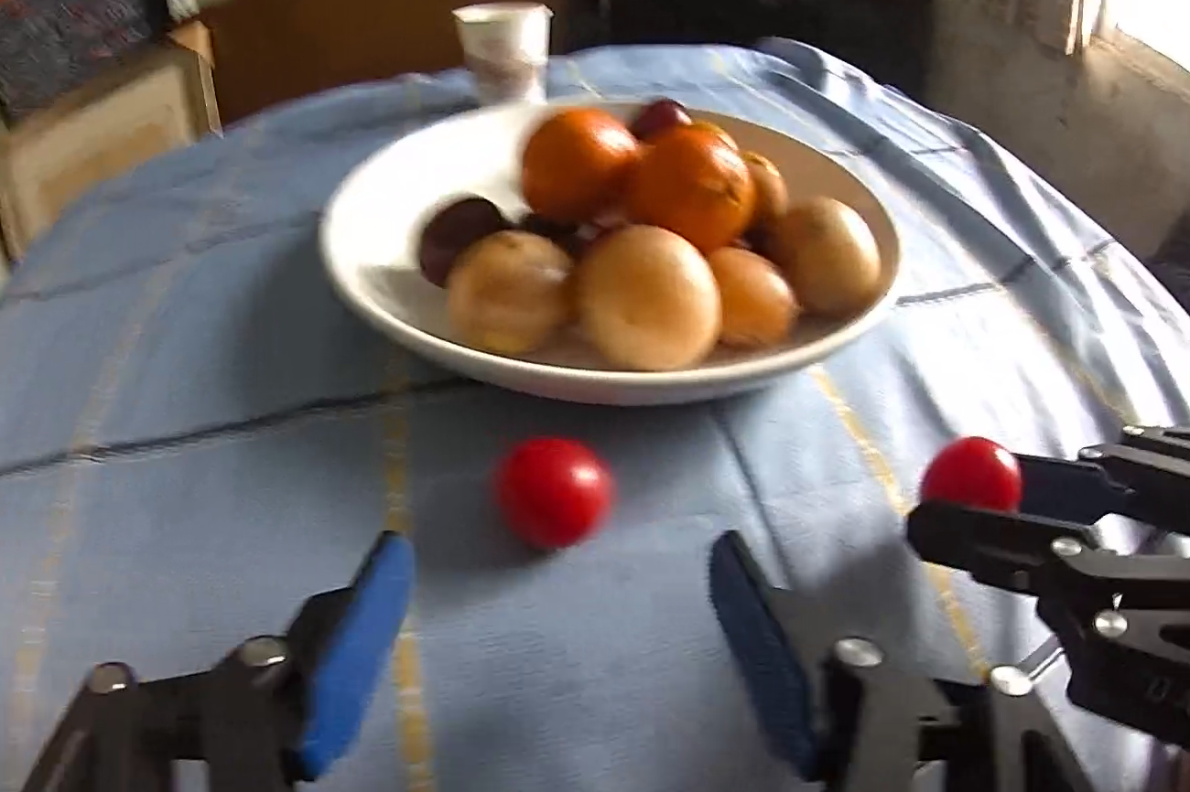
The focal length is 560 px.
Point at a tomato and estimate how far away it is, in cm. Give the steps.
Location: (554, 490)
Opposite edges: (515, 447), (589, 533)
Span in pixels = sqrt((589 - 515)^2 + (533 - 447)^2) = 113 px
Actual span ≈ 3.0 cm
Depth = focal length * actual span / span in pixels = 560 * 3.0 / 113 = 14.9 cm
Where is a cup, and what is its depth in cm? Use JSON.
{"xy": [503, 36], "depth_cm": 36.1}
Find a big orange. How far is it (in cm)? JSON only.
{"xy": [691, 185], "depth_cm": 17.5}
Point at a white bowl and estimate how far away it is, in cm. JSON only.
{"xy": [371, 226], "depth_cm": 23.8}
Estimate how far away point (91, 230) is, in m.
0.344
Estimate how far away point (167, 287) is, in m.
0.268
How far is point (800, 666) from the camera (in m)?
0.071
